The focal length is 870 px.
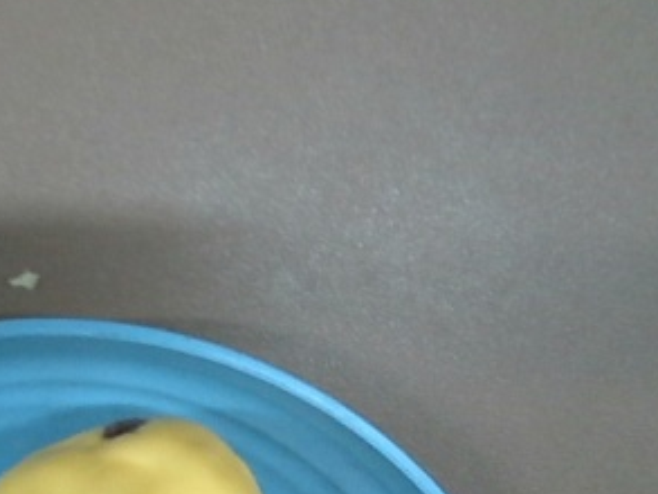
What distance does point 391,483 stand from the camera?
0.173 metres

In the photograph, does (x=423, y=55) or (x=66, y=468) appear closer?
(x=66, y=468)

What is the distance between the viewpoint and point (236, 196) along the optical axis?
0.595ft

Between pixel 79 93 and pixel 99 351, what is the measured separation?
0.054 meters

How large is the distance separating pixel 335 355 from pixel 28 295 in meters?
0.066

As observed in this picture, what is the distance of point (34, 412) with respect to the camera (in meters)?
0.162

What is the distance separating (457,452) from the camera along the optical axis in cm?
19.1

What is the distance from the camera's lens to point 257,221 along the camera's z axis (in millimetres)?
182

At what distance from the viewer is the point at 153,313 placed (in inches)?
7.00

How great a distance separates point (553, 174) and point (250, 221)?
6.7 cm

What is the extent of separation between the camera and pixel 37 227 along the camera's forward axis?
0.564 feet

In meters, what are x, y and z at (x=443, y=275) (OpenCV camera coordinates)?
(0.024, 0.006, 0.191)

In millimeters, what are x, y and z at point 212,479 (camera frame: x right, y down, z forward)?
(-19, 39, 141)

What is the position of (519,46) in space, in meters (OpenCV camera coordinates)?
(0.040, -0.043, 0.195)

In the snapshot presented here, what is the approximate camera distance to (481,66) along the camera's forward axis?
0.193 m

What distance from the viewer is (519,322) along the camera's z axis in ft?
0.638

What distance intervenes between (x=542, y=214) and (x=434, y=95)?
0.114ft

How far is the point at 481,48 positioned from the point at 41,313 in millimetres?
108

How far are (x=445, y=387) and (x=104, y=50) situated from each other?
0.101m

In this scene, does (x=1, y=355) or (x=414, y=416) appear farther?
(x=414, y=416)
